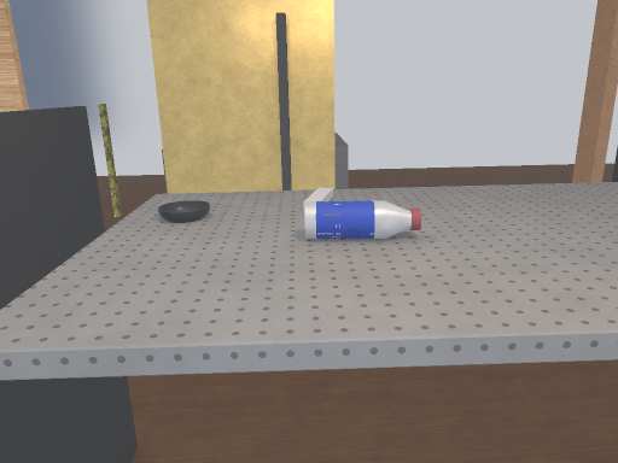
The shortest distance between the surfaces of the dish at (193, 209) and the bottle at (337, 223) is 18.8 centimetres.
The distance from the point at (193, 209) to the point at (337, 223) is 31.1 centimetres.
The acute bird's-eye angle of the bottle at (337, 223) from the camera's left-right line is 3°.
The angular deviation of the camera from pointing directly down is 73°.
